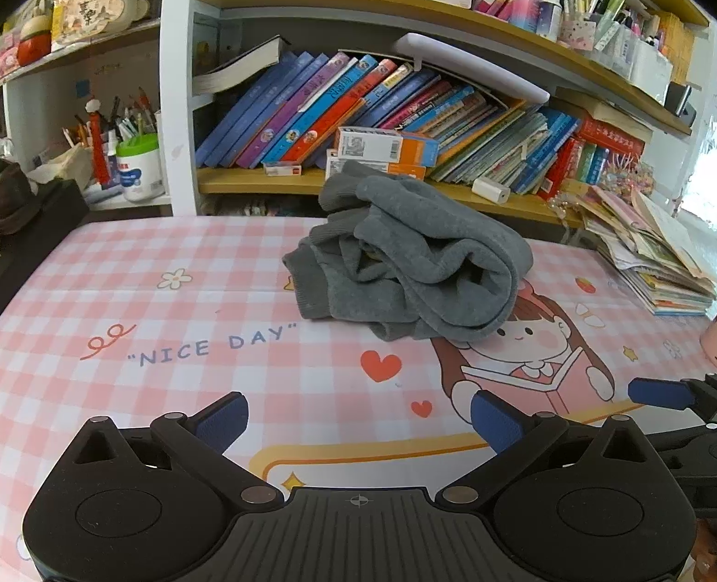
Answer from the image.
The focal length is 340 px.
Query: What's the difference between how far the point at (x=126, y=99) is and how far the point at (x=222, y=378) is from the camera?
Result: 246 mm.
Query: closer one? the point at (x=589, y=82) / the point at (x=322, y=348)
Result: The point at (x=322, y=348).
Query: I'm wondering how far the point at (x=359, y=445) is from the point at (x=322, y=348).
Result: 92 mm.
Query: Is the distance from the camera to the point at (x=359, y=445) smaller than the distance from the camera to the point at (x=344, y=264)?
Result: Yes.
Query: What depth does the camera see the point at (x=277, y=403) at?
Result: 233 mm.
